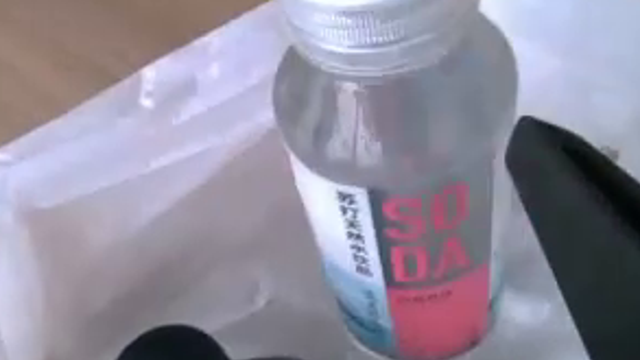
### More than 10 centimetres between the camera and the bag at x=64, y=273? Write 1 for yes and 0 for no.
1

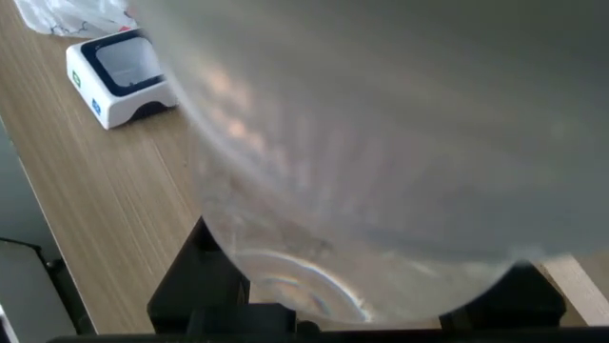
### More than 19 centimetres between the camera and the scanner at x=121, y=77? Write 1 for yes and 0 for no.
1

